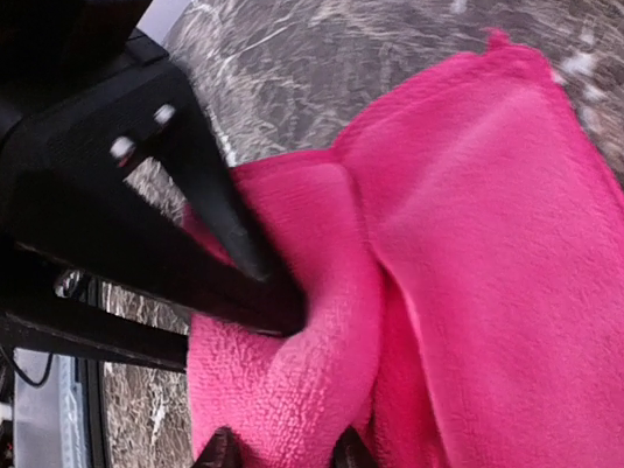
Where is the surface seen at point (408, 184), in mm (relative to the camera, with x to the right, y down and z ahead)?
(28, -14, 115)

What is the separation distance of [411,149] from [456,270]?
40 mm

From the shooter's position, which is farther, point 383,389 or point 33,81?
point 383,389

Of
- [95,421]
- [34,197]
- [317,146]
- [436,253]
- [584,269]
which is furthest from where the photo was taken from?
[95,421]

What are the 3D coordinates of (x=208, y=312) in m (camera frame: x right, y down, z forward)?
(-0.022, 0.017, 0.083)

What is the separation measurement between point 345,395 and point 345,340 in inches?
0.53

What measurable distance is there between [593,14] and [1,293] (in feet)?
0.619

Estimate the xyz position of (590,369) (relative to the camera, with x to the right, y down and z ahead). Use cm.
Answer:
(6.6, 3.1, 7.5)

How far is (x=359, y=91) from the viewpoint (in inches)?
6.37

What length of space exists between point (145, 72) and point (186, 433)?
0.545 ft

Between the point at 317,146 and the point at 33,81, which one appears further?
the point at 317,146

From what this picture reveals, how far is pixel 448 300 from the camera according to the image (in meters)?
0.098

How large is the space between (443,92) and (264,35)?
16.6 centimetres

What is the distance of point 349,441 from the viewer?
81 millimetres

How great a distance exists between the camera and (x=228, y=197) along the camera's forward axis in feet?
0.337

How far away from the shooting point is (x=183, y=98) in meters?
0.098

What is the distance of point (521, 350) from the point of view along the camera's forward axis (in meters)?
0.085

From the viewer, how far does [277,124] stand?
0.196m

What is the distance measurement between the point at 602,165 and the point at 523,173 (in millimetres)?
23

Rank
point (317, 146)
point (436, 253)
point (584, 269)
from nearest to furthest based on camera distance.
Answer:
point (584, 269), point (436, 253), point (317, 146)

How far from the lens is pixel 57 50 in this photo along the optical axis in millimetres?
68

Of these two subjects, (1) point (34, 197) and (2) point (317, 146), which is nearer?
(1) point (34, 197)

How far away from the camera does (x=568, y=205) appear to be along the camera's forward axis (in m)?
0.087
